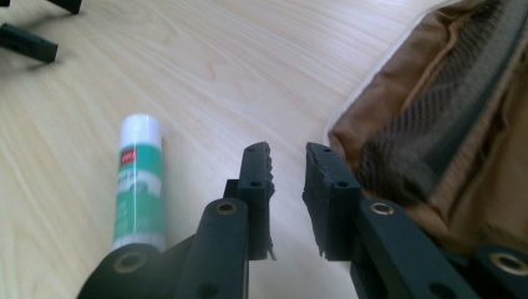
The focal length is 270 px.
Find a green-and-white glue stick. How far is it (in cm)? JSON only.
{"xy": [140, 181], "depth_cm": 15.2}
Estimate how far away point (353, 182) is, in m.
0.075
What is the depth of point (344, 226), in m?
0.076
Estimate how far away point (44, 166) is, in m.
0.194
